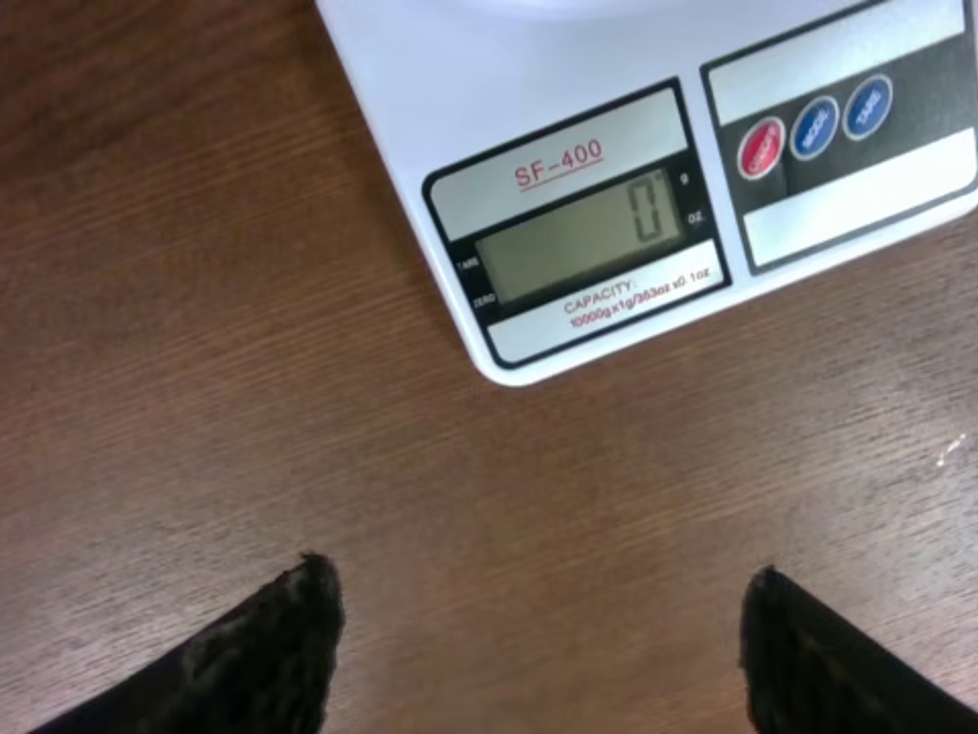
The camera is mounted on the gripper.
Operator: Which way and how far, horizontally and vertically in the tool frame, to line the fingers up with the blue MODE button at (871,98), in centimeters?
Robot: 8.1 to the right; 6.0 up
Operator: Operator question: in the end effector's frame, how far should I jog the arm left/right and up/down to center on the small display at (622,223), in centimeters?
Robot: 1.8 to the right; 3.1 up
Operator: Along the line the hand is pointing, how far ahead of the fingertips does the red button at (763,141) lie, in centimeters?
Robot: 10.4
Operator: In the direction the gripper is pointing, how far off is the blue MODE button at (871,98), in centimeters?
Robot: 10.8
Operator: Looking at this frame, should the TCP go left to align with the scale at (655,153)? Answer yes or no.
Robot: No.
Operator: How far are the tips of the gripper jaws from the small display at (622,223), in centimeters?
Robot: 10.5
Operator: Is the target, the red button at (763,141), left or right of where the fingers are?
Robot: right
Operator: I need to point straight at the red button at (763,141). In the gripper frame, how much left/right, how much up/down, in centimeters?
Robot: 5.4 to the right; 5.0 up
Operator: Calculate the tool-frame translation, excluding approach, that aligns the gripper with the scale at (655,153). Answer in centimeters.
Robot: 2.6 to the right; 4.8 up
